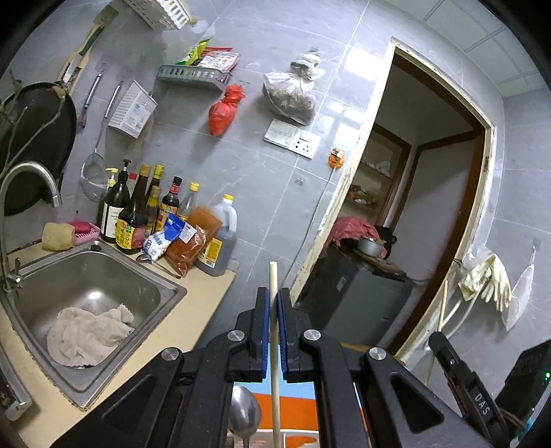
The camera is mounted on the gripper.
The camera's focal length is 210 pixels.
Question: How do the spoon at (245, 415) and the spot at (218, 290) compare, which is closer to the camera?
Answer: spoon at (245, 415)

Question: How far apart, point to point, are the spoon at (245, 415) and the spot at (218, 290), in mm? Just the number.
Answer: 471

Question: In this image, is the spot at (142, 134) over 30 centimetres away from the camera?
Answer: yes

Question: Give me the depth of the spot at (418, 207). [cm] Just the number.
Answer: 142.7

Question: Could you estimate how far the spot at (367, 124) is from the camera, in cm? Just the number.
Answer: 61.5

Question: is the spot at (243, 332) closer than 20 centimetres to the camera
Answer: yes

